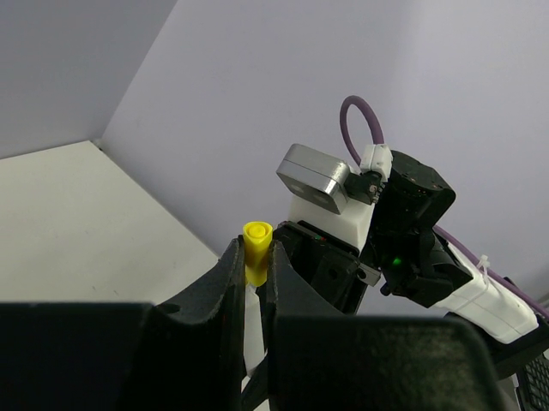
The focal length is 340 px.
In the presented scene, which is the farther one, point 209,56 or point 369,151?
point 209,56

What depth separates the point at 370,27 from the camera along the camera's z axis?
2.075ft

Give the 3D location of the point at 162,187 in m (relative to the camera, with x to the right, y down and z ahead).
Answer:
(-0.285, -0.051, 0.864)

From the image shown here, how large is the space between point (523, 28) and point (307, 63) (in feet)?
1.253

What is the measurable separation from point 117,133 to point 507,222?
921 millimetres

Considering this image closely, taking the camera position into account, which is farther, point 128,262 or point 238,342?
point 128,262

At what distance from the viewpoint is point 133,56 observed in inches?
28.26

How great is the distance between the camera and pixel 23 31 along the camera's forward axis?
0.475m

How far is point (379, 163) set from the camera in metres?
0.203

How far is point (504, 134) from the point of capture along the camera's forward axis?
0.643 metres

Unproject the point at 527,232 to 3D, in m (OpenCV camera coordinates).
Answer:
(0.533, 0.052, 0.697)

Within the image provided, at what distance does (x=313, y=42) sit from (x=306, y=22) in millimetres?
39

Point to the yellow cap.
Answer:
[258, 250]

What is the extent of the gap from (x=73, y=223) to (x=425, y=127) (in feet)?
2.326

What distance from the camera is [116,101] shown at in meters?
0.793

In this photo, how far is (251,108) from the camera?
0.739 m

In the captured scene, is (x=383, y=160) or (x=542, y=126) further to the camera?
(x=542, y=126)

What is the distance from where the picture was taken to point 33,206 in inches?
23.42
